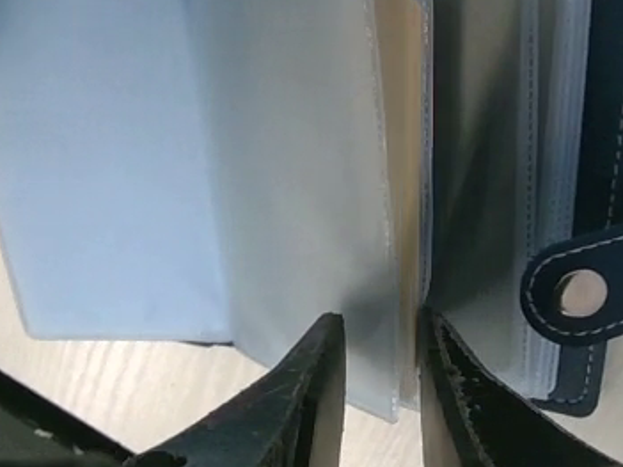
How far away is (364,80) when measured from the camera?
130mm

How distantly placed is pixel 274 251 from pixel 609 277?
0.245 feet

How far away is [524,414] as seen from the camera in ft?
0.290

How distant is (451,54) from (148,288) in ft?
0.325

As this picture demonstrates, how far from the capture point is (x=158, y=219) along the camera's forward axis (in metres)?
0.174

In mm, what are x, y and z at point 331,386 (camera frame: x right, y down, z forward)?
(3, 26, 117)

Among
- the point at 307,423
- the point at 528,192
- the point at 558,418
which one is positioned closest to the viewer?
the point at 307,423

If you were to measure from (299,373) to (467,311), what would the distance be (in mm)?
58

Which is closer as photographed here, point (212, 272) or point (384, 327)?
point (384, 327)

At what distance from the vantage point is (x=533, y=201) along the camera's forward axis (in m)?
0.138

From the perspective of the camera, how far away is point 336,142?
0.140 m

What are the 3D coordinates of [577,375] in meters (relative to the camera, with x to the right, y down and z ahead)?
(0.061, 0.033, 0.153)

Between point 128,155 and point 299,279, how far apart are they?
0.162ft

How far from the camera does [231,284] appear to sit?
0.178m

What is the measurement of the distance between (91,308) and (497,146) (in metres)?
0.116

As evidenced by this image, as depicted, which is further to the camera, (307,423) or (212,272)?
(212,272)

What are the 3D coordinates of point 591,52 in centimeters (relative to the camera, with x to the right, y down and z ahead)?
(5.3, -3.4, 12.6)

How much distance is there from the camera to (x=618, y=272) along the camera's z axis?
0.406ft

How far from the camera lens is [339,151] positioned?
0.140m

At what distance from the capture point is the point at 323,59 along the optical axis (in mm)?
133

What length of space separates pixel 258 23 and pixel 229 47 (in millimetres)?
10

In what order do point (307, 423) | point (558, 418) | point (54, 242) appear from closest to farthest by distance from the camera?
point (307, 423), point (558, 418), point (54, 242)

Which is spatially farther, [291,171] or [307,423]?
[291,171]
